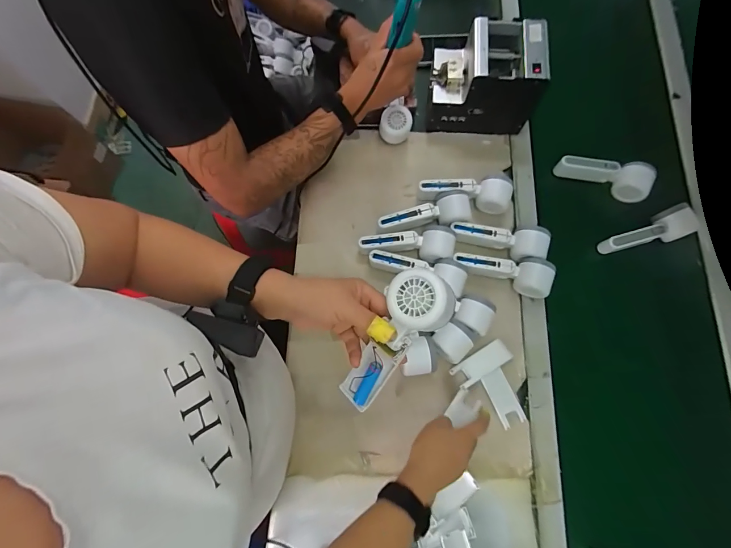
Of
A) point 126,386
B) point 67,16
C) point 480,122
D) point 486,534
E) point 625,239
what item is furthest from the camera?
point 480,122

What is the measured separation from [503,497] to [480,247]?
402 mm

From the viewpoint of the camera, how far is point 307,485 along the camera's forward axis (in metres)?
0.545

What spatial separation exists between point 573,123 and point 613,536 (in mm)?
973

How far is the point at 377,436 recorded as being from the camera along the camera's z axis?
0.569 meters

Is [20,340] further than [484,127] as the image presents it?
No

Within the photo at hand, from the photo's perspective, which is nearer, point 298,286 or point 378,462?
point 298,286

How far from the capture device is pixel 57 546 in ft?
0.503

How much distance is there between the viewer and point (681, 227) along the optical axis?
1.977 ft

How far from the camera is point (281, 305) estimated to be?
0.353m

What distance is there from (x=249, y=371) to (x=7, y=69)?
132.9 cm

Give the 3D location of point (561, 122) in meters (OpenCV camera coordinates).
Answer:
(0.578, -0.446, 1.040)

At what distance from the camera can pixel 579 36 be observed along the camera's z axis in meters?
1.121

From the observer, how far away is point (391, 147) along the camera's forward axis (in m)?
0.698

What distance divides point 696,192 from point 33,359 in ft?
3.017

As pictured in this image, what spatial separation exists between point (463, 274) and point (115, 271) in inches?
18.76

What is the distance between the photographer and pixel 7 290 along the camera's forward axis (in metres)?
0.186

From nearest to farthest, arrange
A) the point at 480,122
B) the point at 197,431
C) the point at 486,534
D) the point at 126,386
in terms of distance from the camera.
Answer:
the point at 126,386 → the point at 197,431 → the point at 486,534 → the point at 480,122

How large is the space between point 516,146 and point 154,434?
72.8cm

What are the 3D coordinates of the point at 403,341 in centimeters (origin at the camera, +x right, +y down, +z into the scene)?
(3.8, 6.7, 34.8)

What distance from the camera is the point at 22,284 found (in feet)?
0.639

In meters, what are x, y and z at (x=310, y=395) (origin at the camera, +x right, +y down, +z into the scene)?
(-0.090, 0.199, 0.577)
